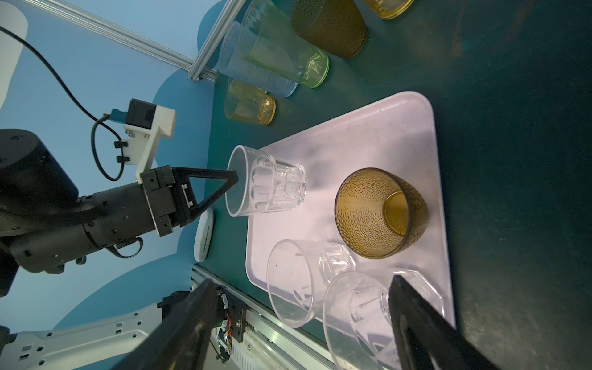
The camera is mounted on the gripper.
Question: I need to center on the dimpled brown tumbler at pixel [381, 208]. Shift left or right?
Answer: Right

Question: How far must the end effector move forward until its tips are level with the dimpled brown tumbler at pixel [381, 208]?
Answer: 0.139 meters

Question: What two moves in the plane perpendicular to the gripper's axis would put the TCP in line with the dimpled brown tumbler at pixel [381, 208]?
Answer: 0.102 meters to the right / 0.062 meters down

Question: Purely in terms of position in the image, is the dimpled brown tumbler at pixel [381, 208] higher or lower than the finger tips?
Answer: Higher

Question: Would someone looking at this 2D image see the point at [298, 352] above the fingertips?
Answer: No

